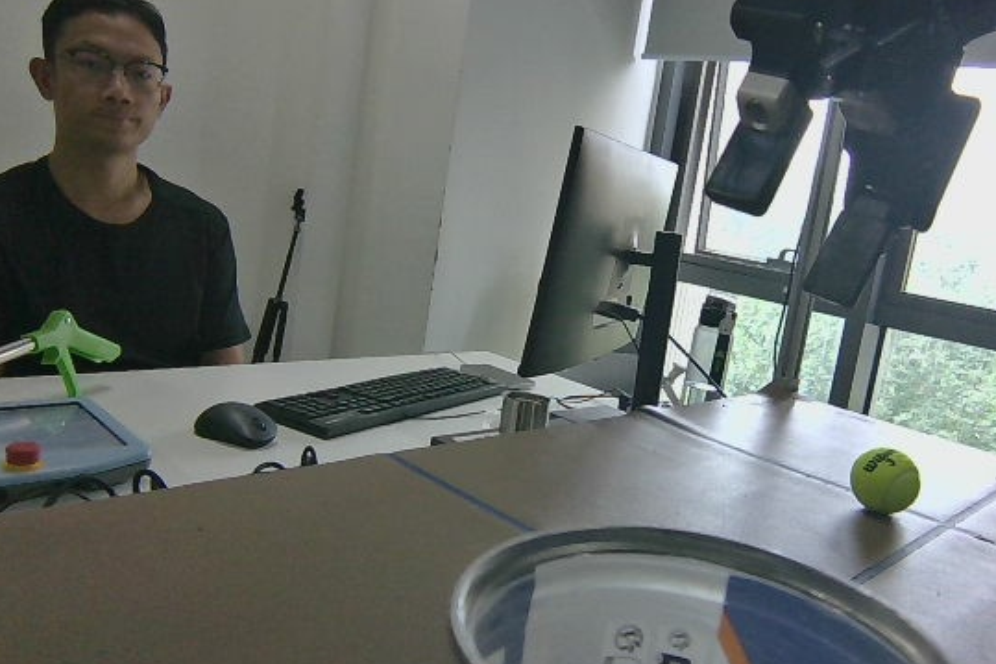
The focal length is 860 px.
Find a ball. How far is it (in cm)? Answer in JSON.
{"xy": [884, 478], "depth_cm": 84.6}
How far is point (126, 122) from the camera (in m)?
1.30
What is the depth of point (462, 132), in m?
2.44
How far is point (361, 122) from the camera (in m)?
2.61
